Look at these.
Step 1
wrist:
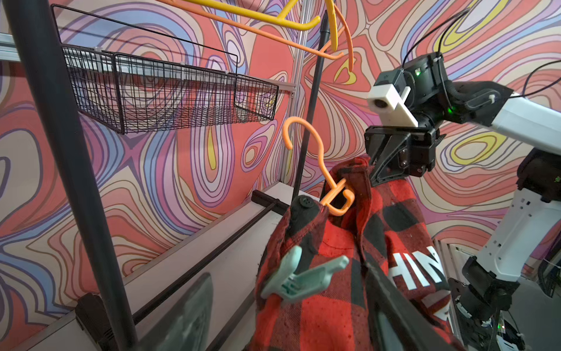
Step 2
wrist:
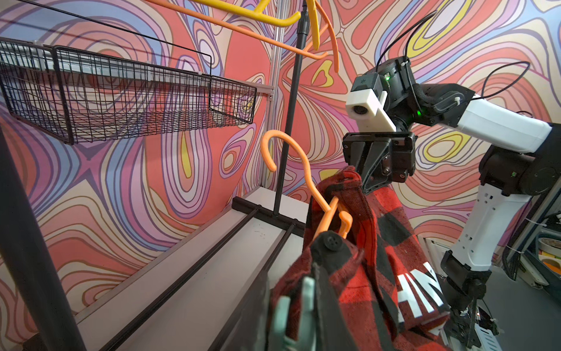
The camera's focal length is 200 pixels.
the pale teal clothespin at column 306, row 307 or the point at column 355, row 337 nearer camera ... the pale teal clothespin at column 306, row 307
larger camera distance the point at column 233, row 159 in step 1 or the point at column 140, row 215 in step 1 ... the point at column 233, row 159 in step 1
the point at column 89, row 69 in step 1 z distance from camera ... 322 millimeters
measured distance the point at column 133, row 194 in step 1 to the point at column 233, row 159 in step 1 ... 330 millimeters
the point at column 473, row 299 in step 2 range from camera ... 464 millimeters
